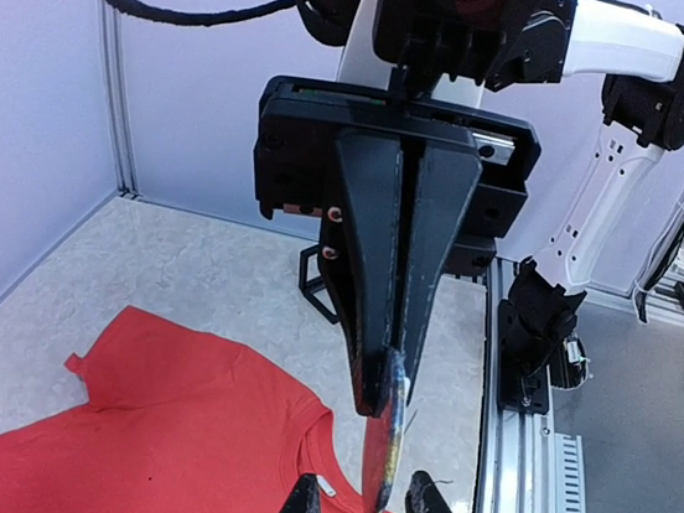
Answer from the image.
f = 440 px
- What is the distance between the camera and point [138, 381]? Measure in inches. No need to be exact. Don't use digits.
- Eighteen inches
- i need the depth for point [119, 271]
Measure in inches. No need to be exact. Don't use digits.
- Twenty-four inches
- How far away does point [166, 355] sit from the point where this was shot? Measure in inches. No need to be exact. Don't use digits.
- Twenty inches
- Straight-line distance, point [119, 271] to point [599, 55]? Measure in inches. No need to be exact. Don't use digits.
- Twenty-six inches
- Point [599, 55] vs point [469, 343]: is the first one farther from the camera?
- No
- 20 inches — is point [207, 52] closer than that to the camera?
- No
